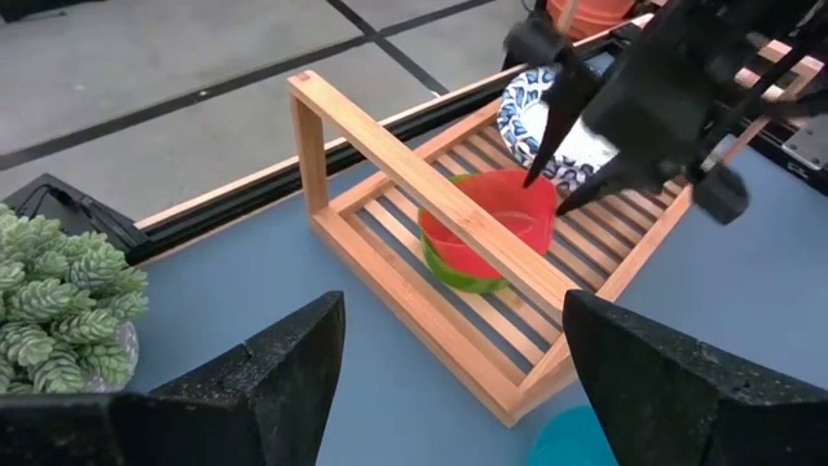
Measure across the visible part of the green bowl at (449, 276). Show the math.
Actual span ≈ 7.0 cm
Edge pixels: (424, 254), (494, 291)
Span in the image = √((494 − 424)² + (291 − 254)²) = 79 px
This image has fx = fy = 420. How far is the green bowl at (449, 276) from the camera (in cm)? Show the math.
Distance = focal length × actual span / span in the image = 420 × 7.0 / 79 = 37.2 cm
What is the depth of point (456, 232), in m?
0.234
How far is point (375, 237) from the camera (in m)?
0.413
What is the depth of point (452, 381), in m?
0.351
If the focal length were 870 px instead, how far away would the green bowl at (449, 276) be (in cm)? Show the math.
Distance = focal length × actual span / span in the image = 870 × 7.0 / 79 = 77.1 cm
